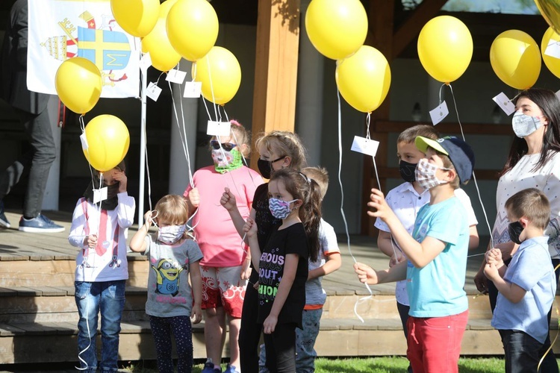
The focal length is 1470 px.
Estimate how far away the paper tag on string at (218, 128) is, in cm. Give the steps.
Edges: (206, 128), (230, 129)
Physical size ≈ 11.6 cm
Size in the image = sqrt((230 - 206)^2 + (129 - 128)^2) = 24 px
Distance = focal length * physical size / size in the image = 1470 * 11.6 / 24 = 710.5 cm
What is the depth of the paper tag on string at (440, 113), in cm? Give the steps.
Edges: (445, 100), (434, 125)
Physical size ≈ 12.4 cm
Size in the image = sqrt((445 - 434)^2 + (125 - 100)^2) = 27 px
Distance = focal length * physical size / size in the image = 1470 * 12.4 / 27 = 675.1 cm
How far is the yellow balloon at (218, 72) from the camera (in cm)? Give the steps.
Edges: (218, 46), (218, 104)
Physical size ≈ 32.0 cm
Size in the image = 104 - 46 = 58 px
Distance = focal length * physical size / size in the image = 1470 * 32.0 / 58 = 811.0 cm
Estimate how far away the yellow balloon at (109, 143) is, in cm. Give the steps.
Edges: (105, 114), (105, 171)
Physical size ≈ 29.2 cm
Size in the image = 171 - 114 = 57 px
Distance = focal length * physical size / size in the image = 1470 * 29.2 / 57 = 753.1 cm
